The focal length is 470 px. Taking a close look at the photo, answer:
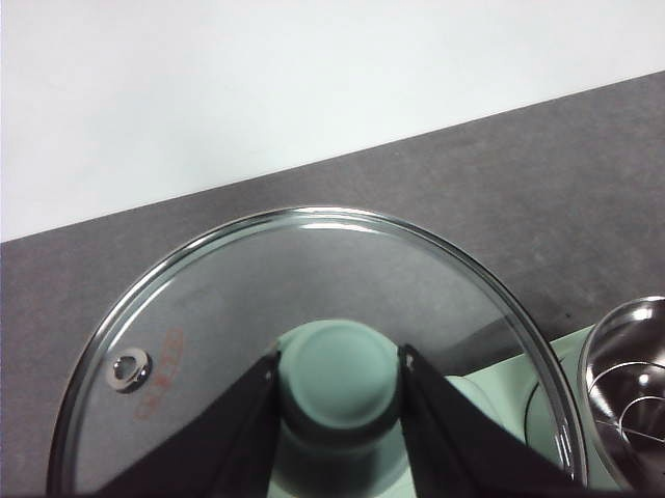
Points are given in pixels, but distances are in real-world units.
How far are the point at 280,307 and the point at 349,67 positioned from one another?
37.7 cm

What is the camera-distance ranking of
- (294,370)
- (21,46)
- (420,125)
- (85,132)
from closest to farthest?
(294,370) → (21,46) → (85,132) → (420,125)

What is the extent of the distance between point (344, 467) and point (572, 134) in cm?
62.6

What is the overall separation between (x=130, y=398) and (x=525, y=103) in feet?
2.109

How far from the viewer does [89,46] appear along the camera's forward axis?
0.377 metres

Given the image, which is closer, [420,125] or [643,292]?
[643,292]

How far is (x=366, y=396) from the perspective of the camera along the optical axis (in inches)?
4.07

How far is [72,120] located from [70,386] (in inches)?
13.66

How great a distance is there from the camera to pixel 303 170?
567mm

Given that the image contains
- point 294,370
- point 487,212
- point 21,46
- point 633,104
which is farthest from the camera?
point 633,104

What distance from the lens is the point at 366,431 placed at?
0.100 meters

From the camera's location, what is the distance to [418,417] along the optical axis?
0.316 feet

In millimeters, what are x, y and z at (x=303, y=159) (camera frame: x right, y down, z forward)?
(-44, -109, 566)

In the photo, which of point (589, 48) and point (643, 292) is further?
point (589, 48)

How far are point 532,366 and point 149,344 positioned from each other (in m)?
0.128

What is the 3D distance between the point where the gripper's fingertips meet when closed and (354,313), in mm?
62

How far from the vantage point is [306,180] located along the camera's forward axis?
21.95 inches

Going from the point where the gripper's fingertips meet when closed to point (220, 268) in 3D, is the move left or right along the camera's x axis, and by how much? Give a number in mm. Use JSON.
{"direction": "left", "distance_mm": 44}

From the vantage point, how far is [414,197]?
54.7cm

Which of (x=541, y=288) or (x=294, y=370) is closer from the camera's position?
(x=294, y=370)

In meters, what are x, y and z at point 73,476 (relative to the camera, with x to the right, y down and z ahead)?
(-0.076, 0.065, 0.134)

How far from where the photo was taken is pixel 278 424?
0.111 meters

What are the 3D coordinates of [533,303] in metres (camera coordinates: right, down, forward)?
(0.192, 0.054, 0.471)

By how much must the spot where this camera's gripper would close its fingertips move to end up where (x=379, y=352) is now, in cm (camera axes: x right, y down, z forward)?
(0.8, -0.6, -1.3)

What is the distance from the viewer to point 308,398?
10.2cm

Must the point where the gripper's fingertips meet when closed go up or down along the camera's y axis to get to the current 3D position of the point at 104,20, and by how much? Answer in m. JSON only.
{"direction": "up", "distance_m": 0.208}

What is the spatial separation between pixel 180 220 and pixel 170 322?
37.4cm
